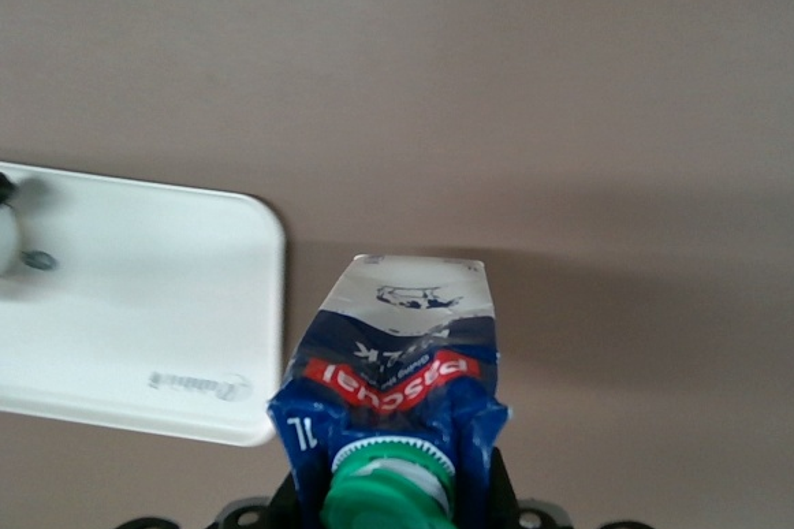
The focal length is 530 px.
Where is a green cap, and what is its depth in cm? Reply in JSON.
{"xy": [387, 510], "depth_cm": 11.9}
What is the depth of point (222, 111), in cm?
37.3
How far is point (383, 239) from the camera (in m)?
0.395
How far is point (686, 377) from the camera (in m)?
0.412
